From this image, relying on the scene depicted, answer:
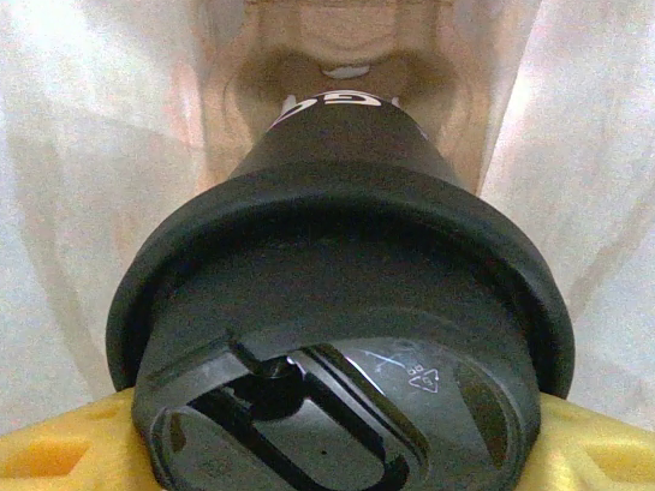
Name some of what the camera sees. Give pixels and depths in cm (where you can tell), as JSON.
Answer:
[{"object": "takeout coffee", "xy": [344, 153]}, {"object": "paper bag", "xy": [58, 141], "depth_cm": 23.1}]

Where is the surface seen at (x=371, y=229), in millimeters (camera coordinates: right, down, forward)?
(7, -2, 76)

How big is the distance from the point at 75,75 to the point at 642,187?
27.4 centimetres

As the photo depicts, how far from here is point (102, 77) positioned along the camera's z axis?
0.698ft

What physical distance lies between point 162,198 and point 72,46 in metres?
0.079

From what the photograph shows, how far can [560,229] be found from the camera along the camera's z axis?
0.801 feet

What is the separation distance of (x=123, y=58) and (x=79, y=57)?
0.063 feet

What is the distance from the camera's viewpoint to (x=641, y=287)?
0.825 feet

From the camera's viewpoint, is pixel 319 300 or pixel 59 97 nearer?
pixel 319 300

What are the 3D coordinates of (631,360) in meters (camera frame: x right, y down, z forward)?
(0.183, 0.069, 0.279)

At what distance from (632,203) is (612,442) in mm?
204

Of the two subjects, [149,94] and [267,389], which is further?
[149,94]

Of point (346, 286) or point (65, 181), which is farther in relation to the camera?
point (65, 181)

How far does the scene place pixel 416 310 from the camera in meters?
0.066

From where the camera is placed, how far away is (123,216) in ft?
0.834

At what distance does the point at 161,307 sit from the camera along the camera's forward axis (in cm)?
8.4

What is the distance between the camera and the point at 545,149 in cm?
22.1

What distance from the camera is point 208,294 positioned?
7.5cm
